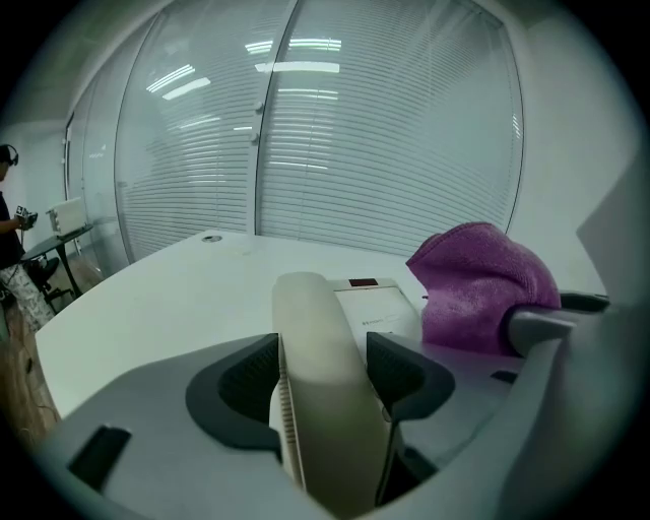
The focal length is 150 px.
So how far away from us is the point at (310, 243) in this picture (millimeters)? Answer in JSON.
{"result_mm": 522}

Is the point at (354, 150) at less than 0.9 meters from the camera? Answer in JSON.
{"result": true}

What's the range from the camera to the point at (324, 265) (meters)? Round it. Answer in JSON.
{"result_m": 0.39}

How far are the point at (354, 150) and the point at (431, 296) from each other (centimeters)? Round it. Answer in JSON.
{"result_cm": 50}

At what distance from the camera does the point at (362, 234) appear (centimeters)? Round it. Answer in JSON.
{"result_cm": 54}

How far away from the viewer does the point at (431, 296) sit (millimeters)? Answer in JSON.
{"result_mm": 94}

